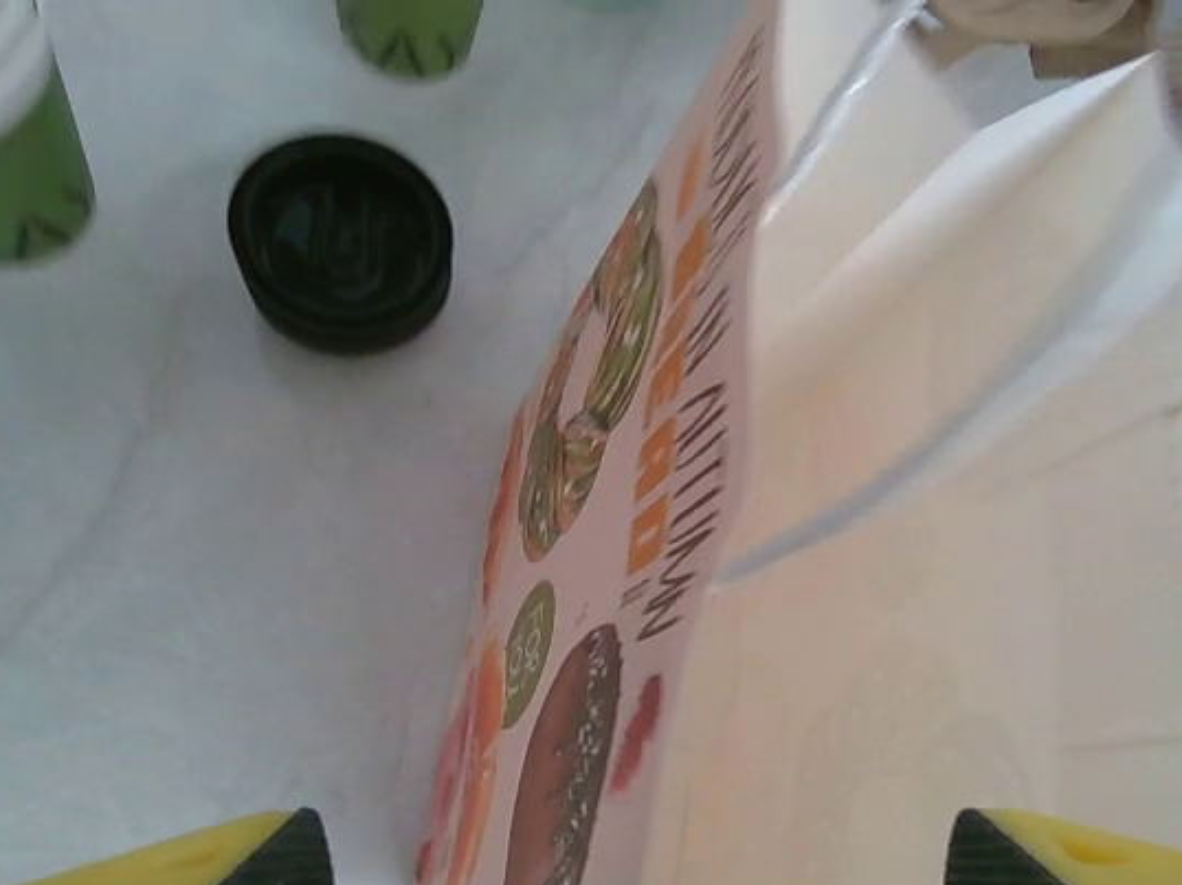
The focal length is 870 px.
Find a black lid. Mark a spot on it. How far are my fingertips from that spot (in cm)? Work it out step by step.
Where the fingertips would meet: at (636, 856), depth: about 9.3 cm
Black lid: at (341, 229), depth: about 37.4 cm
Ahead = object depth - fingertip depth = 37.4 - 9.3 = 28.1 cm
Right of the fingertips: about -12.6 cm
Down from the fingertips: about -16.6 cm
Distance = sqrt(ahead^2 + right^2 + down^2) = sqrt(28.1^2 + (-12.6)^2 + (-16.6)^2) = 35.0 cm
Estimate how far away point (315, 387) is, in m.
0.386
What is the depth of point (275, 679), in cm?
34.7
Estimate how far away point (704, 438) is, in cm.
14.3
